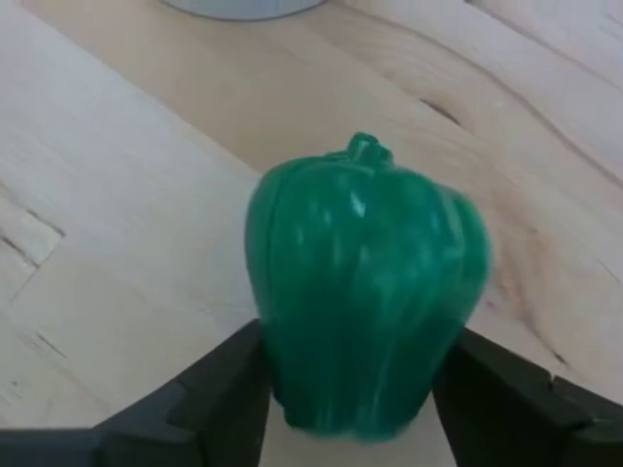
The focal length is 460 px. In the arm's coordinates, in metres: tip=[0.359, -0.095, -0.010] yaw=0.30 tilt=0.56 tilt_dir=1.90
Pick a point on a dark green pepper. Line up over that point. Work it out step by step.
Dark green pepper: at (360, 301)
Spot straight below the gripper: (352, 335)
Offset right in the image ~ -0.001 m
Offset up in the image ~ 0.003 m
Image right, in the arm's axes = (cos(yaw), sin(yaw)) = (cos(0.30), sin(0.30)) = (0.955, 0.296)
Image up, in the arm's axes = (-sin(yaw), cos(yaw)) = (-0.296, 0.955)
Move = offset right * image right + offset up * image up = -0.001 * (0.955, 0.296) + 0.003 * (-0.296, 0.955) = (-0.002, 0.003) m
Target = tip + move = (0.359, -0.095) + (-0.002, 0.003) = (0.357, -0.092) m
Distance to move = sqrt((-0.002)**2 + 0.003**2) = 0.004 m
Lined up before the move (within 0.02 m)? 0.004 < 0.02, so yes
